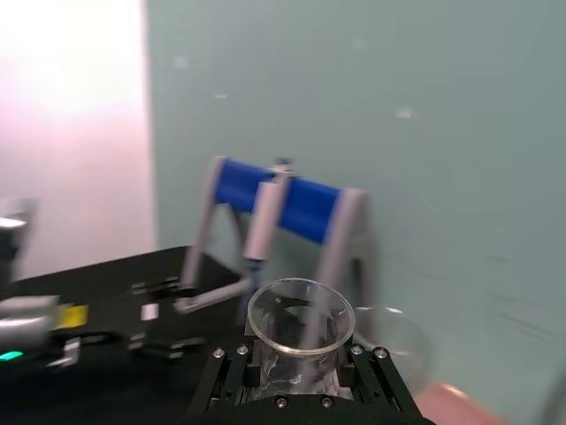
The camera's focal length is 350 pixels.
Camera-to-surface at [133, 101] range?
about 99.3 centimetres
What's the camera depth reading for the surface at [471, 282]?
about 39.0 centimetres
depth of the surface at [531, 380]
about 35.7 centimetres
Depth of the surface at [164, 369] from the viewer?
about 47.8 centimetres
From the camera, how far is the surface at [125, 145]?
about 101.2 centimetres
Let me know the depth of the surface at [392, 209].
about 45.5 centimetres
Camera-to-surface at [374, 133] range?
about 45.8 centimetres
